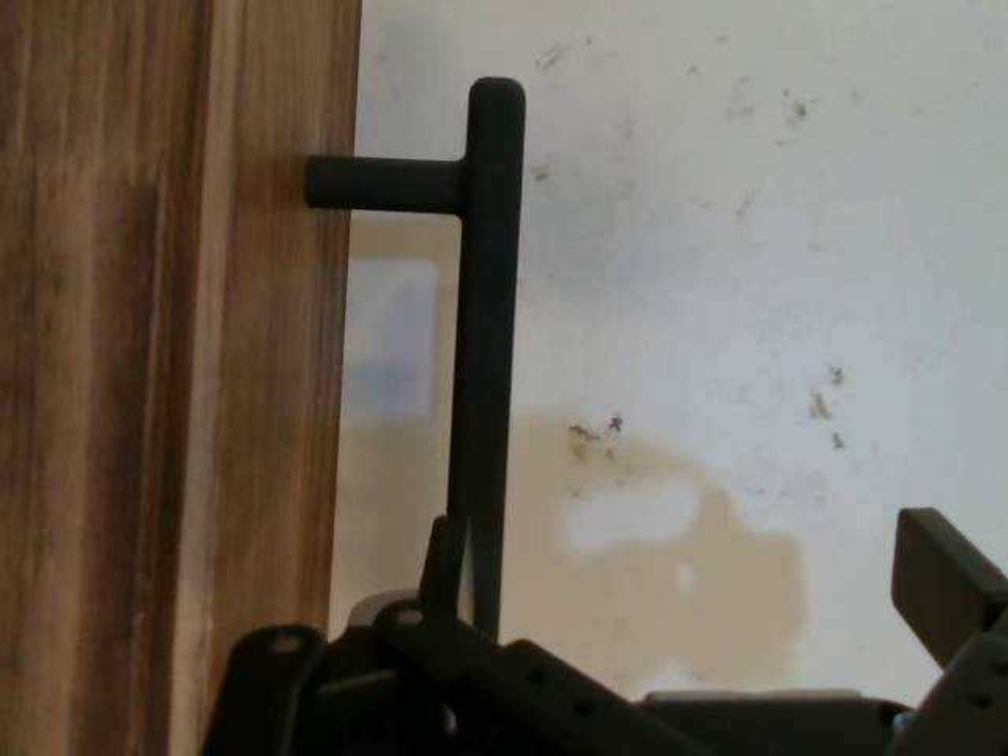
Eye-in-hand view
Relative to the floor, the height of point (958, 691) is twenty centimetres.
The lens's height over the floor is thirty-one centimetres.
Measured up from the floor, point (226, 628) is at eleven centimetres.
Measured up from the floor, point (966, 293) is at zero centimetres.
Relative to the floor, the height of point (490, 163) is seven centimetres.
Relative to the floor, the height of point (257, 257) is ten centimetres.
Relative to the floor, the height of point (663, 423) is zero centimetres.
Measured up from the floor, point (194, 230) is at thirteen centimetres.
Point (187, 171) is thirteen centimetres above the floor.
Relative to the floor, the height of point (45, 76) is fourteen centimetres.
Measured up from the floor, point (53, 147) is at fourteen centimetres.
